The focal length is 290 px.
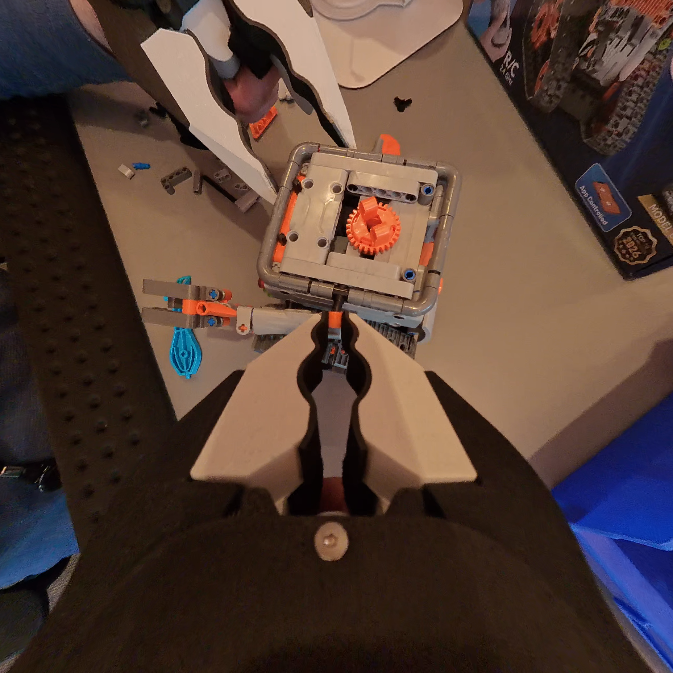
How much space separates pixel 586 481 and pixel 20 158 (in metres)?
0.59

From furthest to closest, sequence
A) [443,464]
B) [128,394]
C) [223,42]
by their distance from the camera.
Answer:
1. [128,394]
2. [223,42]
3. [443,464]

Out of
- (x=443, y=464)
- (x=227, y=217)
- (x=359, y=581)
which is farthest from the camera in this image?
(x=227, y=217)

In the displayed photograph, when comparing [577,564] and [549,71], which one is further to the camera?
[549,71]

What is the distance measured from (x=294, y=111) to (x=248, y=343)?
0.25m

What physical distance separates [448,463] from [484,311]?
224mm

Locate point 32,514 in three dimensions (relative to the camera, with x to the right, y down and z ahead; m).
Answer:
(-0.290, 0.171, 0.274)

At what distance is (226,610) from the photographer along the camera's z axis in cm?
4.1

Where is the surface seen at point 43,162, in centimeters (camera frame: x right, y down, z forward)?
(-30.1, -17.8, 30.0)

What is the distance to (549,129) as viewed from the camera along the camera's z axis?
0.27 m

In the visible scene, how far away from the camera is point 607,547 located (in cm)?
17.1

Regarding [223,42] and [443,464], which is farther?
[223,42]

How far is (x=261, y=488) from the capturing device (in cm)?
6.0

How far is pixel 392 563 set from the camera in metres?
0.05

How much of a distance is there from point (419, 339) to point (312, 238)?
0.09 metres

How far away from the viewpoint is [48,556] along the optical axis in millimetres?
335

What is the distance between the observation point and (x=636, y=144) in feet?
0.69

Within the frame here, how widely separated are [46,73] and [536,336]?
19.58 inches

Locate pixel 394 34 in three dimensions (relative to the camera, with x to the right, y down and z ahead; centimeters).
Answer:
(6.2, -32.5, 32.0)

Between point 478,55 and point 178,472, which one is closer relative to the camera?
point 178,472

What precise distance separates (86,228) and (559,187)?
0.45 metres

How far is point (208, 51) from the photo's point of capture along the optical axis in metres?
0.17

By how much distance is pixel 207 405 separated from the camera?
0.264 ft
